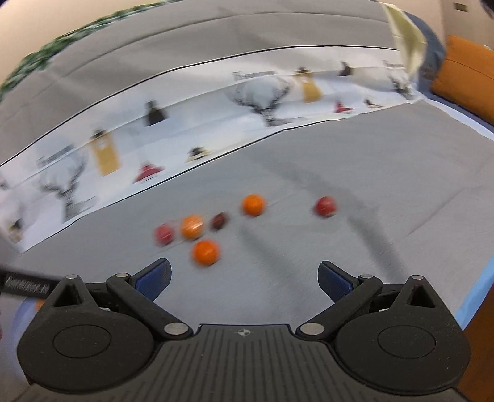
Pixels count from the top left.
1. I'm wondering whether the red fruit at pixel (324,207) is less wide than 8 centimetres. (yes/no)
yes
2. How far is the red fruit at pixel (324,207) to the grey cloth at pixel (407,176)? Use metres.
The distance is about 0.204 metres.
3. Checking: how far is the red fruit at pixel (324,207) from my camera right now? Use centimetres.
The red fruit at pixel (324,207) sits about 34.0 centimetres away.
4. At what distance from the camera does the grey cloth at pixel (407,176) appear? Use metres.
Approximately 0.366 metres.
